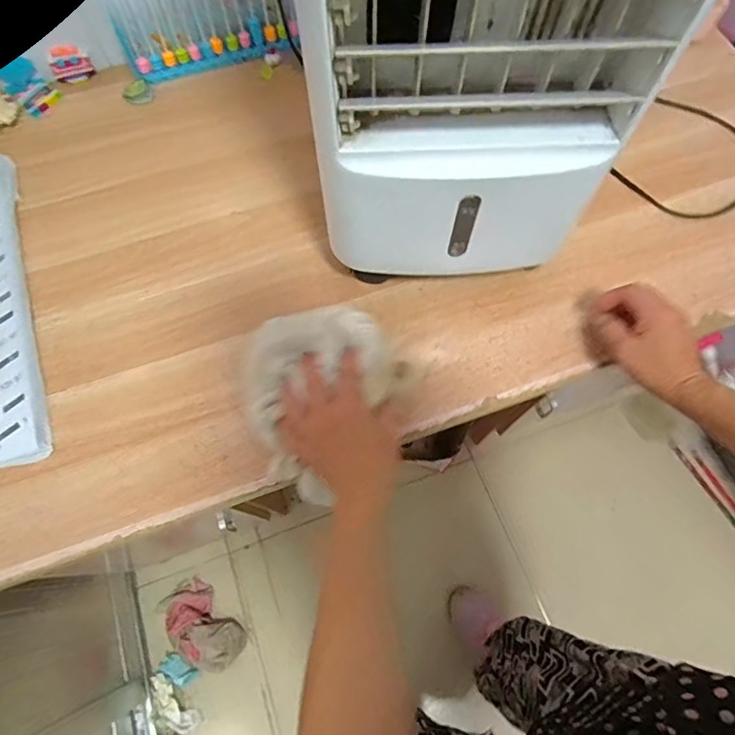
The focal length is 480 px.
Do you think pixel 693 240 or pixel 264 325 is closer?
pixel 264 325

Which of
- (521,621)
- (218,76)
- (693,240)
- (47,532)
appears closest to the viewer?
(47,532)

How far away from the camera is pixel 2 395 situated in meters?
0.47

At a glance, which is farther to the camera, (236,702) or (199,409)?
(236,702)

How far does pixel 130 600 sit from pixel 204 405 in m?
0.79

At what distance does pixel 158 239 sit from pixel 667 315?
0.53 meters

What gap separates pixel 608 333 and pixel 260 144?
45.6cm

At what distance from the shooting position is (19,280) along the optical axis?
20.37 inches

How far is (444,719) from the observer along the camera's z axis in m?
0.97

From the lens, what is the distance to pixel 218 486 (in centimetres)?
44.6

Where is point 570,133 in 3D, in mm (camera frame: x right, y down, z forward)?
(146, -167, 344)

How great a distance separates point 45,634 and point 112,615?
0.521 feet

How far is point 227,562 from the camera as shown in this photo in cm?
107.6

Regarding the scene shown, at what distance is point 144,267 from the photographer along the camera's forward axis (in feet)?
1.74

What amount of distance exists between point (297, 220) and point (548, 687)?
598mm

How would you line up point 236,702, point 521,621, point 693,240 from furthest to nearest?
point 236,702 → point 521,621 → point 693,240

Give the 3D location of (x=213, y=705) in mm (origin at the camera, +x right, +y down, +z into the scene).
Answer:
(-316, 695, 986)

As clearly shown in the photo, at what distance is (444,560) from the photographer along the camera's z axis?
1088 millimetres

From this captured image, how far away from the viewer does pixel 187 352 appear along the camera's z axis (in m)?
0.50

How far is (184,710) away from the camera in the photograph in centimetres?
97.8

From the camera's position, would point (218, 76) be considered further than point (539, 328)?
Yes

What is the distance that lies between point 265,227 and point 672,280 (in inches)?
18.20

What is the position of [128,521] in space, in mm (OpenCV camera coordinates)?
(-217, 140, 436)
